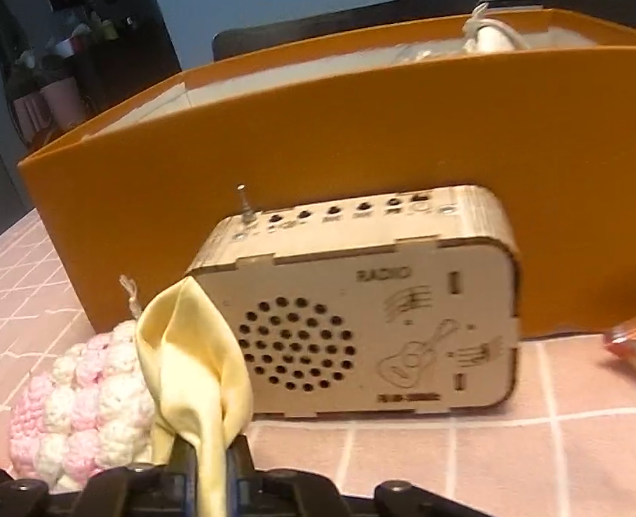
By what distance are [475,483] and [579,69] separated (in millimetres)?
139

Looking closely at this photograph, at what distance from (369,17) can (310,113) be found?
24.10 inches

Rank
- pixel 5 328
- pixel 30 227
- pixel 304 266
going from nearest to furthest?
1. pixel 304 266
2. pixel 5 328
3. pixel 30 227

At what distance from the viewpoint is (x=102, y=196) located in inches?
8.03

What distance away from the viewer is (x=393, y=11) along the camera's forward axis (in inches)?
27.14

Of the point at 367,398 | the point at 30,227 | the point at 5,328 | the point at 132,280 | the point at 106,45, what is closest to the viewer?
the point at 367,398

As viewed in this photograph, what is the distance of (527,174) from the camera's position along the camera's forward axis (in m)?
0.174

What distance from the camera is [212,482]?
0.107m

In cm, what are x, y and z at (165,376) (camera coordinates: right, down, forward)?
(-3.9, 3.0, 12.8)

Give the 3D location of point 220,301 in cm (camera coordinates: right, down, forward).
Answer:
(-3.3, 1.4, 17.4)

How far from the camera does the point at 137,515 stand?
81 millimetres

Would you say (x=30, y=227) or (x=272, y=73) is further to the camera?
(x=30, y=227)

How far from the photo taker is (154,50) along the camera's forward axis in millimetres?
3196

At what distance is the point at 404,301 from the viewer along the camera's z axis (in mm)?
162

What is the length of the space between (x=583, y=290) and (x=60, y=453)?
21.3 cm

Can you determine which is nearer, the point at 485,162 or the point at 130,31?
the point at 485,162

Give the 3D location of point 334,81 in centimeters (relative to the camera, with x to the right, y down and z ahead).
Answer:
(0.7, -5.9, 16.8)

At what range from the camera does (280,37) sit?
2.362ft

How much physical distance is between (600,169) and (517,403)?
0.294ft

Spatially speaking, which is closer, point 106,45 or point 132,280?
point 132,280

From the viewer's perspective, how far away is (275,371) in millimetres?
185

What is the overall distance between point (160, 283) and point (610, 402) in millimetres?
191
